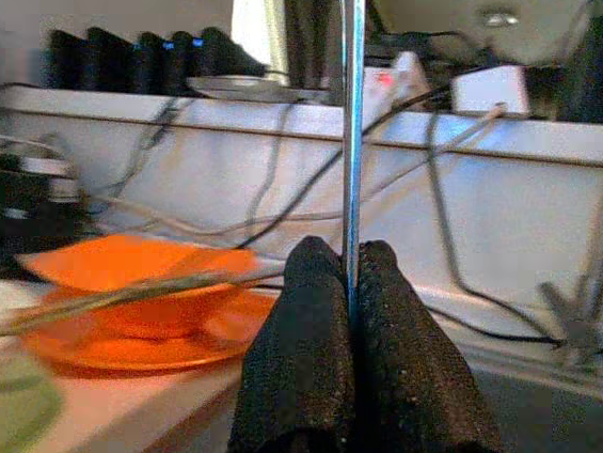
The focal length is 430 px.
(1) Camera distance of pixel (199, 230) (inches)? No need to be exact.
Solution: I'd estimate 23 in.
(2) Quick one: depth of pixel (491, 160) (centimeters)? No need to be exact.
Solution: Depth: 46 cm.
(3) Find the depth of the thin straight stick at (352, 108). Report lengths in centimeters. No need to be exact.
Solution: Close to 8 cm.
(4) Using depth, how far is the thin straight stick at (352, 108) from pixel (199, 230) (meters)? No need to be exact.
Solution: The distance is about 0.53 m.
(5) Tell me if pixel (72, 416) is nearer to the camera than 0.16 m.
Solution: No.
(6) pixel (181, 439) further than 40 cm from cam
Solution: No.
